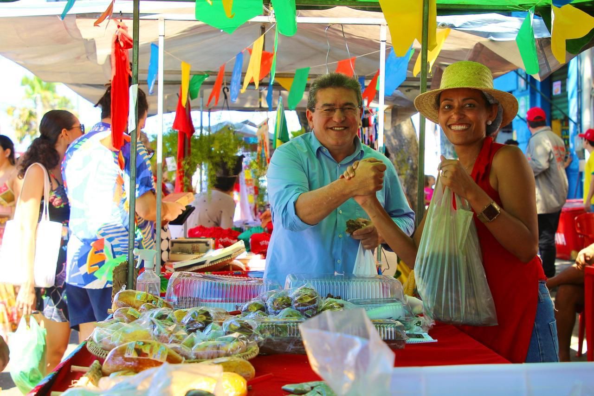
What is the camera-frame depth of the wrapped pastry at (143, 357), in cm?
128.7
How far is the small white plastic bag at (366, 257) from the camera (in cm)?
247.7
